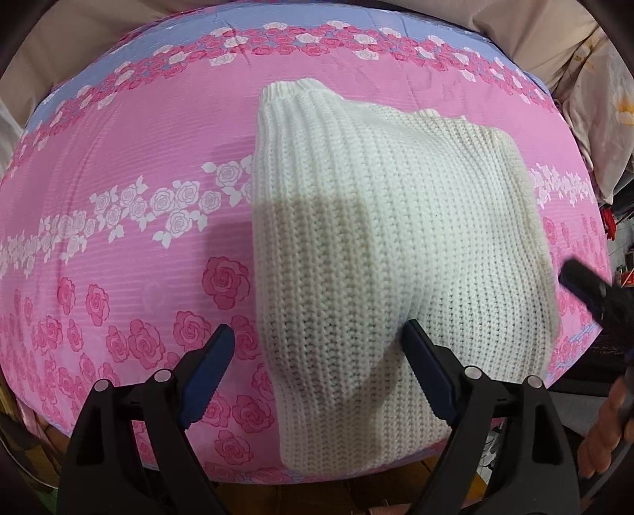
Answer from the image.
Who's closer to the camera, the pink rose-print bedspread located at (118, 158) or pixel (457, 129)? Pixel (457, 129).
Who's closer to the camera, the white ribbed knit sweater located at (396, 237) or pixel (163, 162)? The white ribbed knit sweater located at (396, 237).
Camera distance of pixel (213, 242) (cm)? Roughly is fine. 18 cm.
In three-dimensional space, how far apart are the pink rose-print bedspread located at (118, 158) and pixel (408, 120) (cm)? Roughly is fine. 28 cm.
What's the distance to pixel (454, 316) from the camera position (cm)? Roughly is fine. 11 cm.
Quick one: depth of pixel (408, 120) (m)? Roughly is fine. 0.15 m.
